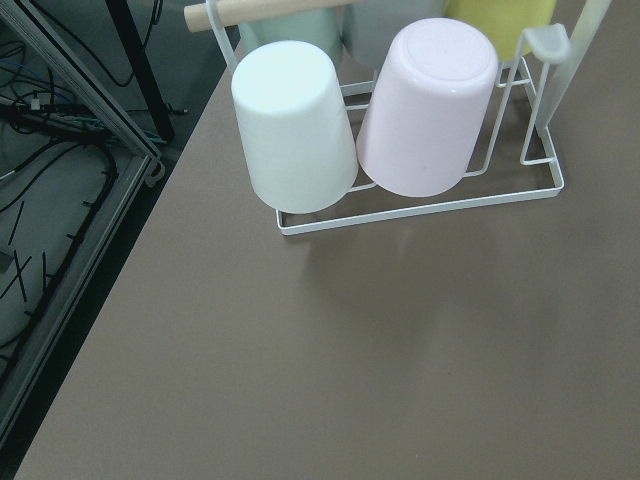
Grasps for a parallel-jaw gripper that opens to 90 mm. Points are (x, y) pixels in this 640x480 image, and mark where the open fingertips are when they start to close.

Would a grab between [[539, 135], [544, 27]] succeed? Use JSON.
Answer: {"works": true}

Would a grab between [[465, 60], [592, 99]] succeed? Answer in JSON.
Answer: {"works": false, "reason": "blocked"}

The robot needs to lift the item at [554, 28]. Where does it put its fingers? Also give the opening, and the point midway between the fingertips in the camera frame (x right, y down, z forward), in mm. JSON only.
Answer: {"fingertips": [[500, 32], [556, 130]], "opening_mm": 72, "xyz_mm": [116, -92, 261]}

